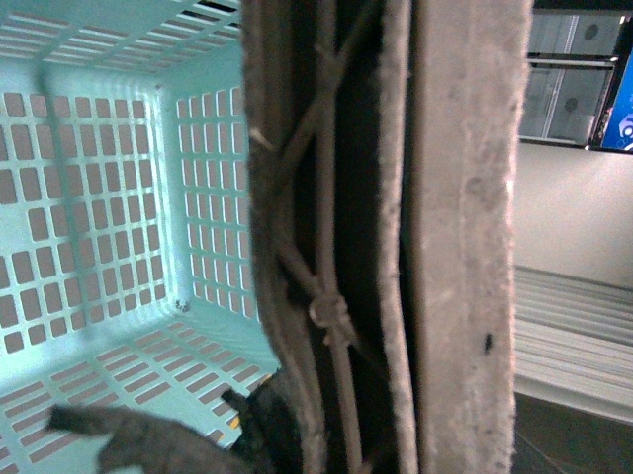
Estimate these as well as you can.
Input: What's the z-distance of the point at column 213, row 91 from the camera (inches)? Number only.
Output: 11.3
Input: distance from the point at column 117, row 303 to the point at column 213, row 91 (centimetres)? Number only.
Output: 18.8
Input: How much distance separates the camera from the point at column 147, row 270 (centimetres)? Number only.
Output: 34.1
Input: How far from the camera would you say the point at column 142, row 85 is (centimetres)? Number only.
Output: 30.0
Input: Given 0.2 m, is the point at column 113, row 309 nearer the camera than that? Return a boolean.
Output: False
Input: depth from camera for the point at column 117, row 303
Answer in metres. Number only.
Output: 0.325
